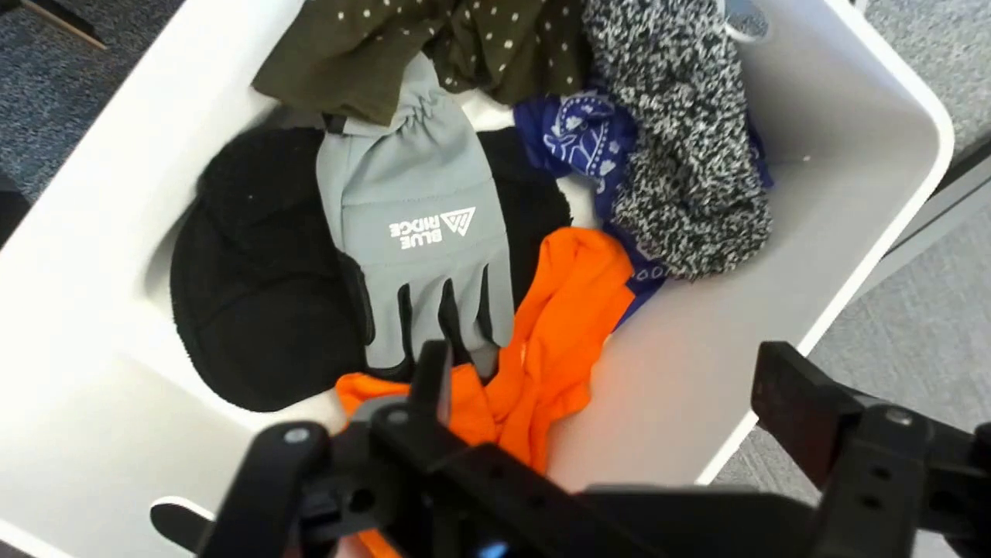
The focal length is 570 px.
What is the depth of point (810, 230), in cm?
31.6
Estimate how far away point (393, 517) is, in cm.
11.5
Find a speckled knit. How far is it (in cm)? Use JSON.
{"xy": [690, 206], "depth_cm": 32.7}
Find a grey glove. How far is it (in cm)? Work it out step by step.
Pixel: (404, 175)
Edges: (331, 235), (495, 190)
Span in pixels = sqrt((495 - 331)^2 + (235 - 190)^2) = 170 px
Physical span ≈ 9.7 cm
Depth = focal length * physical span / span in pixels = 570 * 9.7 / 170 = 32.5 cm
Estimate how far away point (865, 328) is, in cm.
127.0
